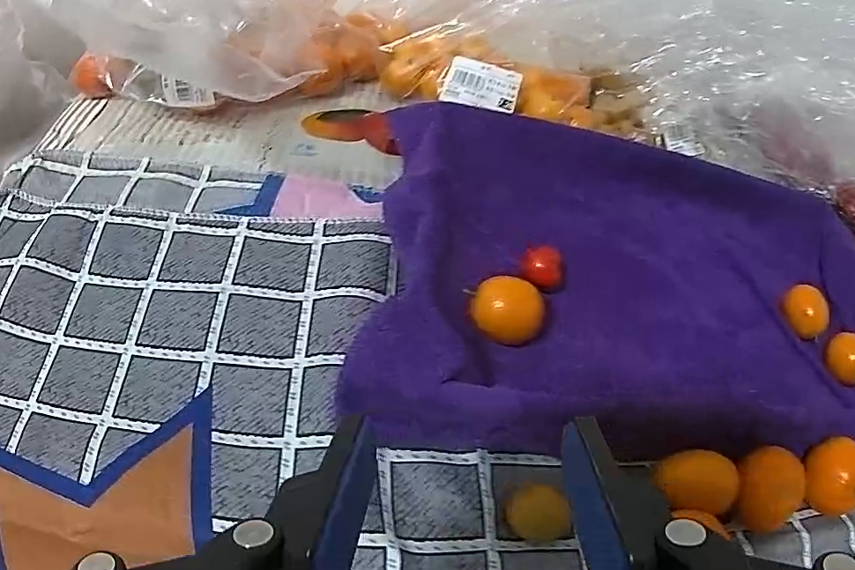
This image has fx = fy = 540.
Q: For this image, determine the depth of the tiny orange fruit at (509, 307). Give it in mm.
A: 243 millimeters
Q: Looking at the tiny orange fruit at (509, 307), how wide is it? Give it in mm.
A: 34 millimeters
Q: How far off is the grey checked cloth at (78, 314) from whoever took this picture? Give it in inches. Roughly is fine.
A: 9 inches
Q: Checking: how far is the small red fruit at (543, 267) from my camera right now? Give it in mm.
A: 273 millimeters
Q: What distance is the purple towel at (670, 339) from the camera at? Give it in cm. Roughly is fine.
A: 29 centimeters
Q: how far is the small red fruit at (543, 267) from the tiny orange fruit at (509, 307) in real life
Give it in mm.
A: 41 millimeters
